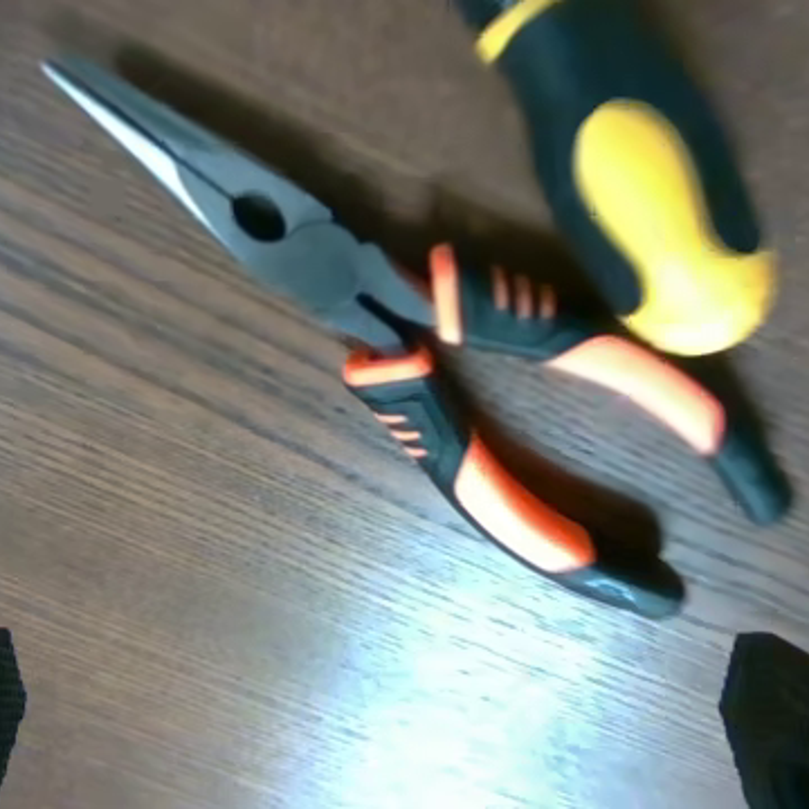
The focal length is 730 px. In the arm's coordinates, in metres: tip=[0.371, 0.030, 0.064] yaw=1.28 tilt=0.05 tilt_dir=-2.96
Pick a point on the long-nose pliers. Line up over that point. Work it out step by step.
Long-nose pliers: pixel (389, 369)
Where the gripper would land: (380, 433)
Gap right in the picture ≈ 0.002 m
Gap up in the picture ≈ 0.021 m
Picture right, in the arm's axes = (cos(yaw), sin(yaw)) = (cos(1.28), sin(1.28)) = (0.287, 0.958)
Picture up, in the arm's axes = (-sin(yaw), cos(yaw)) = (-0.958, 0.287)
Move = gap right × picture right + gap up × picture up = 0.002 × (0.287, 0.958) + 0.021 × (-0.958, 0.287) = (-0.020, 0.008) m
Goal = tip + move = (0.371, 0.030) + (-0.020, 0.008) = (0.351, 0.038) m
Distance to move = √((-0.020)² + 0.008²) = 0.022 m
Lined up before the move (within 0.02 m)? 0.022 ≥ 0.02, so no
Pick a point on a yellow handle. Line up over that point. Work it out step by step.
Yellow handle: pixel (646, 203)
Where the gripper would land: (380, 433)
Gap right in the picture ≈ 0.041 m
Gap up in the picture ≈ 0.055 m
Picture right, in the arm's axes = (cos(yaw), sin(yaw)) = (cos(1.28), sin(1.28)) = (0.287, 0.958)
Picture up, in the arm's axes = (-sin(yaw), cos(yaw)) = (-0.958, 0.287)
Move = gap right × picture right + gap up × picture up = 0.041 × (0.287, 0.958) + 0.055 × (-0.958, 0.287) = (-0.041, 0.055) m
Goal = tip + move = (0.371, 0.030) + (-0.041, 0.055) = (0.330, 0.085) m
Distance to move = √((-0.041)² + 0.055²) = 0.069 m
Lined up before the move (within 0.02 m)? 0.069 ≥ 0.02, so no
